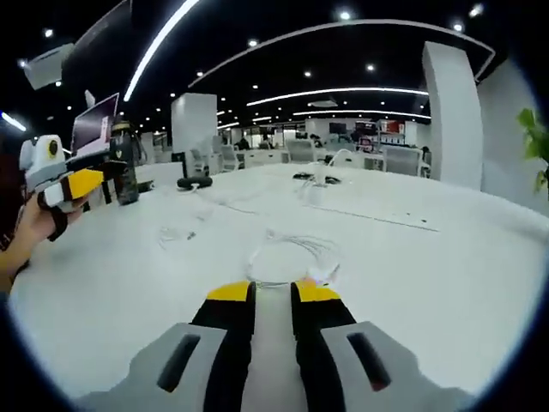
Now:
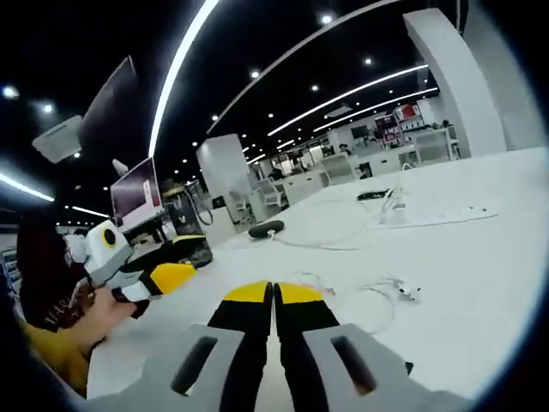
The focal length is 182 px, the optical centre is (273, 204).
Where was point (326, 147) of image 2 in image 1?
[300, 133]
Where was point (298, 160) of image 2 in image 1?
[269, 137]
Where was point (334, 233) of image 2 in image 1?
[247, 197]
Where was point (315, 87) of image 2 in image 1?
[308, 74]
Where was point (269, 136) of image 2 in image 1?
[248, 106]
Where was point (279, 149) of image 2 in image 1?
[254, 122]
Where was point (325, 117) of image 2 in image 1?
[309, 104]
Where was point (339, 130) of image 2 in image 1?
[318, 121]
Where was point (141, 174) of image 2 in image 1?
[104, 110]
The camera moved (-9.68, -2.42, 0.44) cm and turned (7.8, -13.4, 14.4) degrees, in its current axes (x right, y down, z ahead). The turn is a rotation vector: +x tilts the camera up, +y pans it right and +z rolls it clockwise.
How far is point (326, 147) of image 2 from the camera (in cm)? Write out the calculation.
In image 1: (300, 133)
Lens distortion: small
Corrected for the turn = (300, 133) rotated by (-7.8, 13.4, -14.4) degrees = (327, 147)
Parallax in x = 327 - 326 = 1 px, too small to triangulate
Depth by eye ≈ 481.6 cm
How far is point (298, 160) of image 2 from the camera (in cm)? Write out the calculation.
In image 1: (269, 137)
Lens distortion: small
Corrected for the turn = (269, 137) rotated by (-7.8, 13.4, -14.4) degrees = (298, 161)
Parallax in y = 161 - 160 = 1 px, too small to triangulate
Depth by eye ≈ 487.8 cm
